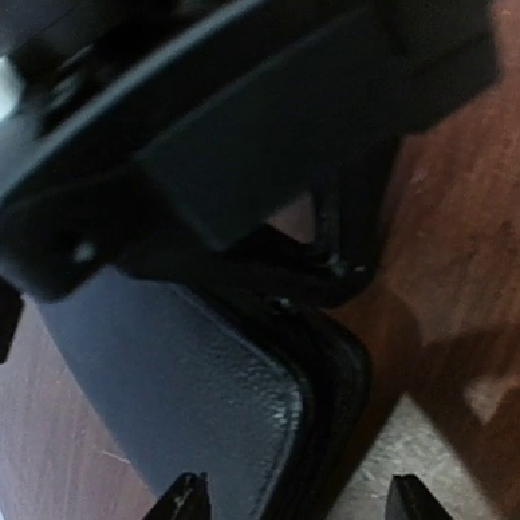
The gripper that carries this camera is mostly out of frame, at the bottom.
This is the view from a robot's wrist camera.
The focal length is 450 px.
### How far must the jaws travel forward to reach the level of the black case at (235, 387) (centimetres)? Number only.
3.3

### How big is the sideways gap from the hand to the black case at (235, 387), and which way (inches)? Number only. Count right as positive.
-0.7

